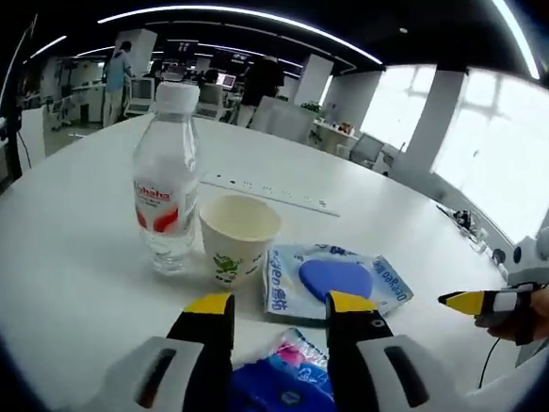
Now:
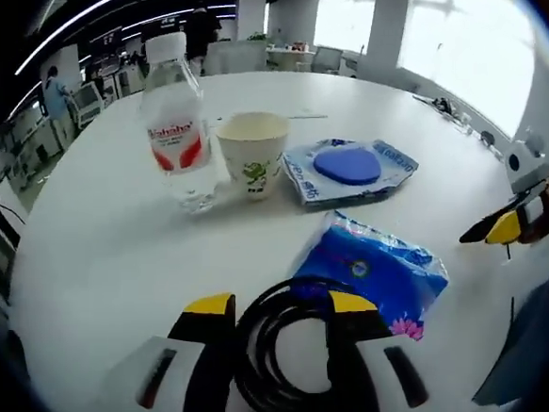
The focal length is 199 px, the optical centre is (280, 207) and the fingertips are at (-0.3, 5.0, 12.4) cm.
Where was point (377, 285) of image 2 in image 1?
out of view
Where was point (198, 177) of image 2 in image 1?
[170, 243]
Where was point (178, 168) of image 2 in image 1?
[151, 229]
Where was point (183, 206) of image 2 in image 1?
[155, 258]
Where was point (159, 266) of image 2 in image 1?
[109, 302]
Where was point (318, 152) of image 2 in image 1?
[311, 257]
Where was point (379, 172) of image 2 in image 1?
[367, 295]
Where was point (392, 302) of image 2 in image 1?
out of view
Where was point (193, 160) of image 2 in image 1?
[166, 229]
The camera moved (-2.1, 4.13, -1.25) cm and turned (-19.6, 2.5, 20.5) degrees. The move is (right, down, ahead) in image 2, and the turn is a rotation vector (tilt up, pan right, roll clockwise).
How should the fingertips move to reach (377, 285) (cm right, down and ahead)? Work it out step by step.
Match in image 1: out of view, so can't triangulate
Depth ≈ 14.5 cm
Right of the camera ≈ 8.2 cm
Down from the camera ≈ 6.6 cm
From the fingertips = (right, down, depth) - fingertips = (8.2, 6.6, 14.5) - (-0.3, 5.0, 12.4) = (8.5, 1.6, 2.1) cm
Between the fingers? no
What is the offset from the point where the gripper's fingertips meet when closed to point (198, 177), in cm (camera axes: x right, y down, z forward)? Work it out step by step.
Match in image 1: (170, 243)
Lens distortion: too large to triangulate
Depth ≈ 16.8 cm
Right of the camera ≈ -7.4 cm
Down from the camera ≈ -2.7 cm
From the fingertips = (right, down, depth) - fingertips = (-7.4, -2.7, 16.8) - (-0.3, 5.0, 12.4) = (-7.1, -7.7, 4.4) cm
Between the fingers? no
